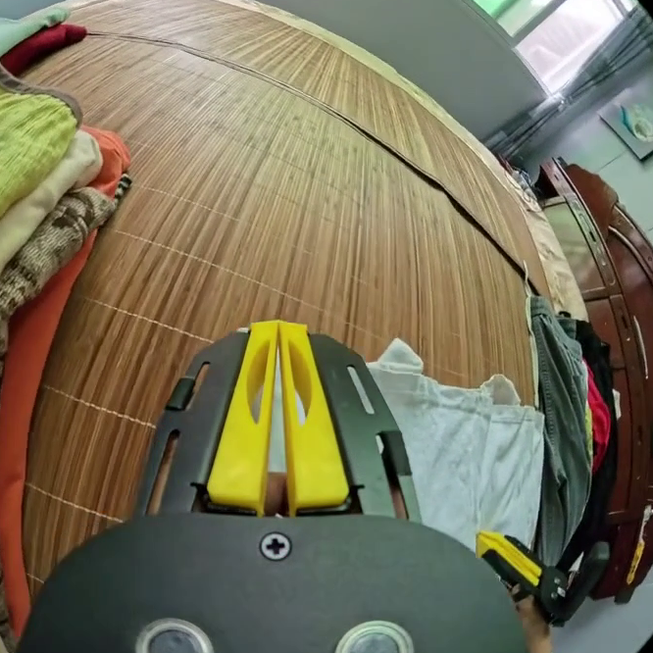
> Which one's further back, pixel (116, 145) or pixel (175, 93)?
pixel (175, 93)
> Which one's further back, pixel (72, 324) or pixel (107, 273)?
pixel (107, 273)
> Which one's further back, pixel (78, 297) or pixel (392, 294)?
pixel (392, 294)
